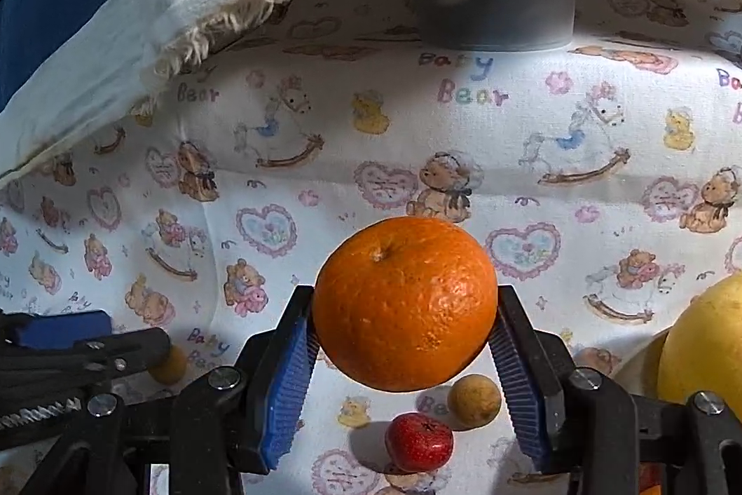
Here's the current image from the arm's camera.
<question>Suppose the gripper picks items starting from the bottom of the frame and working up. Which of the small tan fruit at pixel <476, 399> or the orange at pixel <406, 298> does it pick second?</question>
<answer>The orange.</answer>
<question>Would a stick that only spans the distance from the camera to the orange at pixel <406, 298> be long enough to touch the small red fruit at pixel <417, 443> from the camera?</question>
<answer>No.</answer>
